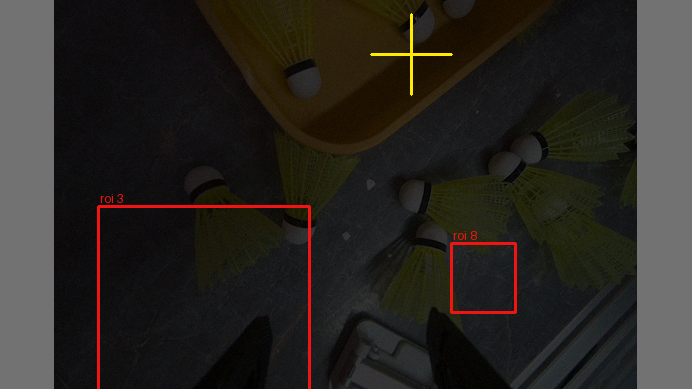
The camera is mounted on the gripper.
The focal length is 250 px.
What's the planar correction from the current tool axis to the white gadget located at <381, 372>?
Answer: Right by 2.6 cm, down by 12.6 cm
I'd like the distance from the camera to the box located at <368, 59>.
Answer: 21.9 cm
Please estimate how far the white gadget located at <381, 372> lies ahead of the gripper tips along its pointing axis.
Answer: 5.2 cm
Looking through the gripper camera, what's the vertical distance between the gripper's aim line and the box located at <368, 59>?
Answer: Up by 8.5 cm
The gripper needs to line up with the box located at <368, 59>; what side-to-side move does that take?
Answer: Right by 1.6 cm
